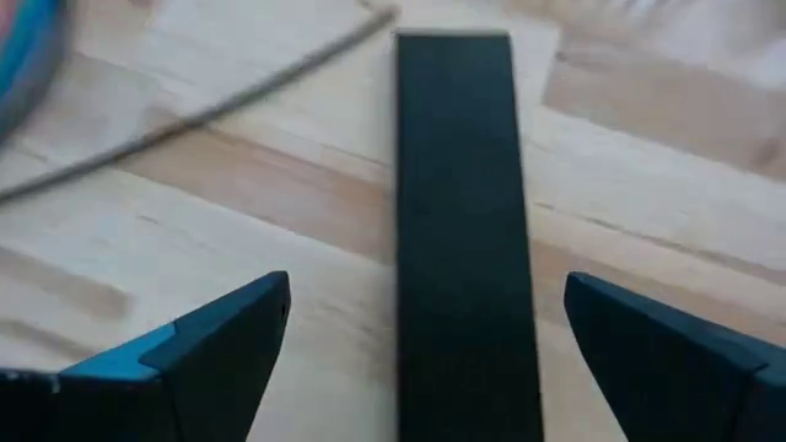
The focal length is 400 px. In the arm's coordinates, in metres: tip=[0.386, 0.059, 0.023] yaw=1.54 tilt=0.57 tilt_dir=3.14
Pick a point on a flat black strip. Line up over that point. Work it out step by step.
Flat black strip: pixel (467, 233)
Going straight down, the gripper lands at: (424, 294)
Offset right in the picture ≈ 0.016 m
Offset up in the picture ≈ 0.022 m
Picture right, in the arm's axes = (cos(yaw), sin(yaw)) = (cos(1.54), sin(1.54)) = (0.031, 1.000)
Picture up, in the arm's axes = (-sin(yaw), cos(yaw)) = (-1.000, 0.031)
Move = offset right × picture right + offset up × picture up = 0.016 × (0.031, 1.000) + 0.022 × (-1.000, 0.031) = (-0.022, 0.017) m
Target = tip + move = (0.386, 0.059) + (-0.022, 0.017) = (0.364, 0.076) m
Length of the move = √((-0.022)² + 0.017²) = 0.028 m
Lined up before moving (within 0.02 m)? 0.028 ≥ 0.02, so no
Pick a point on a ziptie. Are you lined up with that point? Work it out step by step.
Ziptie: pixel (200, 117)
Going straight down, the gripper lands at: (424, 294)
Offset right in the picture ≈ -0.090 m
Offset up in the picture ≈ 0.071 m
Picture right, in the arm's axes = (cos(yaw), sin(yaw)) = (cos(1.54), sin(1.54)) = (0.031, 1.000)
Picture up, in the arm's axes = (-sin(yaw), cos(yaw)) = (-1.000, 0.031)
Move = offset right × picture right + offset up × picture up = -0.090 × (0.031, 1.000) + 0.071 × (-1.000, 0.031) = (-0.074, -0.088) m
Target = tip + move = (0.386, 0.059) + (-0.074, -0.088) = (0.312, -0.029) m
Length of the move = √((-0.074)² + (-0.088)²) = 0.115 m
Lined up (within 0.02 m)? 0.115 ≥ 0.02, so no
